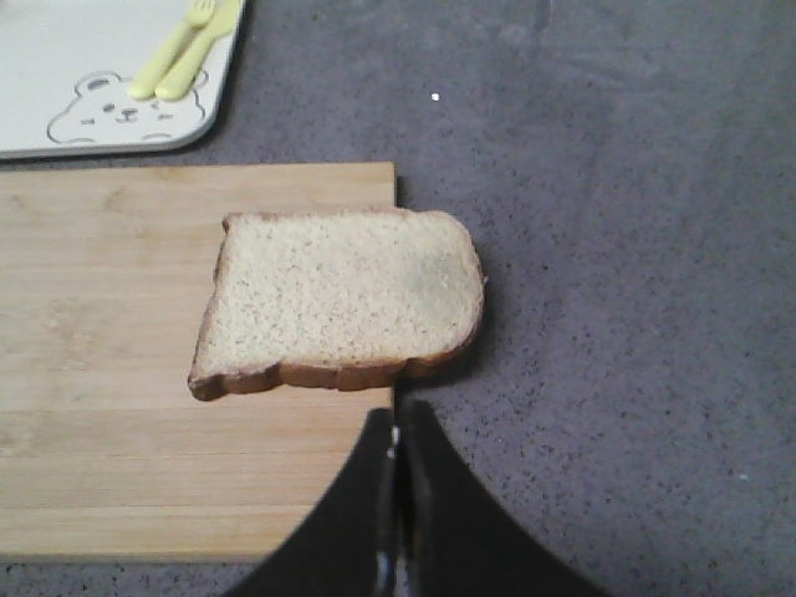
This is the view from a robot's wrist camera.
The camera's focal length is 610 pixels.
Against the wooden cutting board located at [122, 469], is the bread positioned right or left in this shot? right
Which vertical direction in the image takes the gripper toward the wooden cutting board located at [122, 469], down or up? down
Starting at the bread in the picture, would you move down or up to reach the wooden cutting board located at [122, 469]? down
